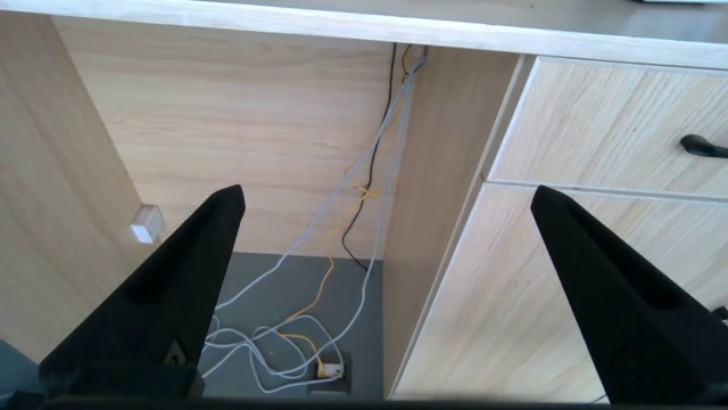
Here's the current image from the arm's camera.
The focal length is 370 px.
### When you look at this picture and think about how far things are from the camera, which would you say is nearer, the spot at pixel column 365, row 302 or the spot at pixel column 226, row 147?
Looking at the spot at pixel column 365, row 302 and the spot at pixel column 226, row 147, what sits nearer the lens is the spot at pixel column 226, row 147.

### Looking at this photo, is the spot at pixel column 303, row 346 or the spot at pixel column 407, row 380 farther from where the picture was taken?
Between the spot at pixel column 303, row 346 and the spot at pixel column 407, row 380, the object deeper in the scene is the spot at pixel column 303, row 346.

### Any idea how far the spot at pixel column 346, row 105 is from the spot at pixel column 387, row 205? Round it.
The direct distance between the spot at pixel column 346, row 105 and the spot at pixel column 387, row 205 works out to 13 in.

